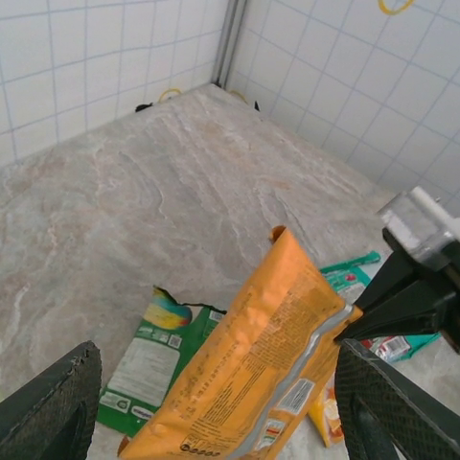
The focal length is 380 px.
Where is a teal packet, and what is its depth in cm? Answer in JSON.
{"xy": [172, 330], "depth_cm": 41.1}
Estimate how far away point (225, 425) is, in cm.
23.2
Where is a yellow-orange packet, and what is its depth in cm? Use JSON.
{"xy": [239, 400], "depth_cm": 22.9}
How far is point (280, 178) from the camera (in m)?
0.688
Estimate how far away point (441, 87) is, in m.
0.665
